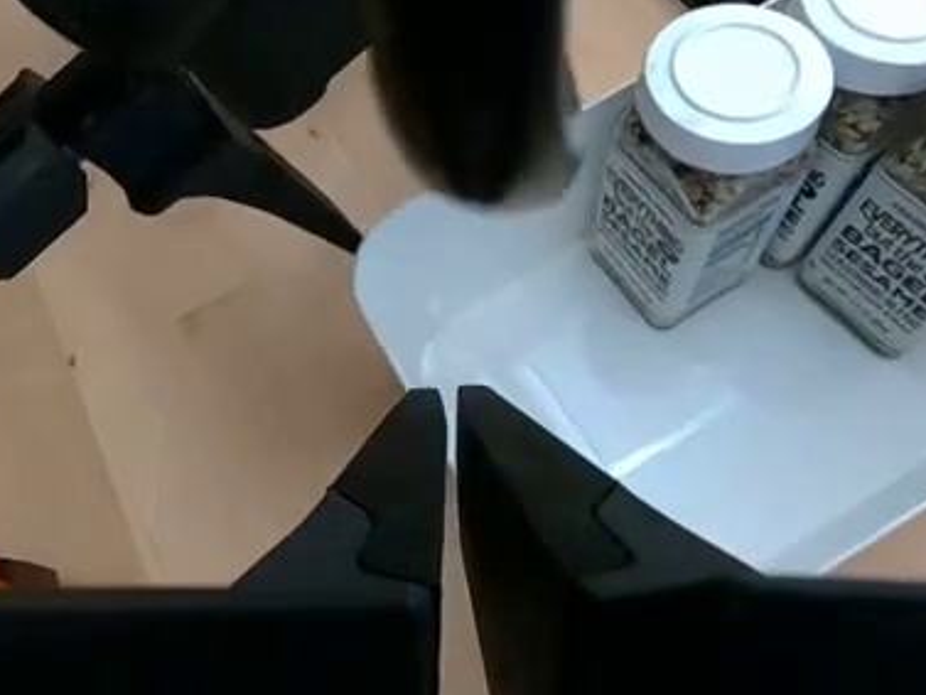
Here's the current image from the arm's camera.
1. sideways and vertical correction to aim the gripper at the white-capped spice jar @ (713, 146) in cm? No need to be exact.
right: 7 / up: 2
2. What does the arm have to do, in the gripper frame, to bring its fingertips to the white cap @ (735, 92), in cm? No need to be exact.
right: 8 / up: 3 / forward: 10
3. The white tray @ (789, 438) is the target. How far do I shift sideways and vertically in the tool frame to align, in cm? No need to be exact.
right: 13 / down: 8
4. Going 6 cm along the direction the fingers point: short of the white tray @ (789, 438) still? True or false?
True.
